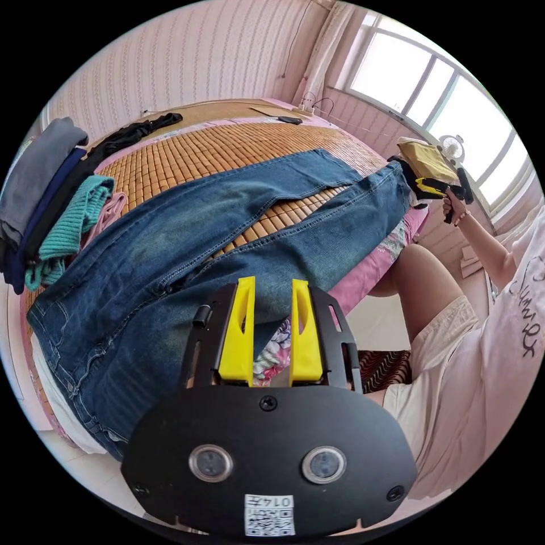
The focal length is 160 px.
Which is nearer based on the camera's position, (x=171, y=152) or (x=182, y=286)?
(x=182, y=286)

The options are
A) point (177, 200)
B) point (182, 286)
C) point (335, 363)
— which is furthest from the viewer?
point (177, 200)

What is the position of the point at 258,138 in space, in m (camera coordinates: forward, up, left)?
(0.529, 0.598, 0.073)

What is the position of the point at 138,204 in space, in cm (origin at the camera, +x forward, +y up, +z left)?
(29.6, 18.8, 35.1)

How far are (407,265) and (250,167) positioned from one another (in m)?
0.579

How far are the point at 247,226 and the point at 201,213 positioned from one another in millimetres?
107

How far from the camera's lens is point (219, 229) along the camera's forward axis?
0.963 feet

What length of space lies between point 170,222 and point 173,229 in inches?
0.99

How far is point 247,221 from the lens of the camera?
320 millimetres

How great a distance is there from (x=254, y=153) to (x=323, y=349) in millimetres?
624

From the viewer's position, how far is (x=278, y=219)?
34.7cm

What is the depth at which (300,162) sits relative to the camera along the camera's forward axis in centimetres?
48.6

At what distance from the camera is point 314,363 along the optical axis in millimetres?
66

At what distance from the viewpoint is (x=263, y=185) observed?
0.367 meters

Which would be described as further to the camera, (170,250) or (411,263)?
(411,263)

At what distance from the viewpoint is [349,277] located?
328 mm

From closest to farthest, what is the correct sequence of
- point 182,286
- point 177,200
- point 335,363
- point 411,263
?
1. point 335,363
2. point 182,286
3. point 177,200
4. point 411,263

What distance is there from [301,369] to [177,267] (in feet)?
0.850

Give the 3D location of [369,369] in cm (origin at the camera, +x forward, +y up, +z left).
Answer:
(38.3, -27.3, -28.4)

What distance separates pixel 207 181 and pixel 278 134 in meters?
0.529

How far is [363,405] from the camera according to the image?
4.3cm

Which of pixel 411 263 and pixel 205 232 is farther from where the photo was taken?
pixel 411 263

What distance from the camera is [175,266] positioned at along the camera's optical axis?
24.3cm
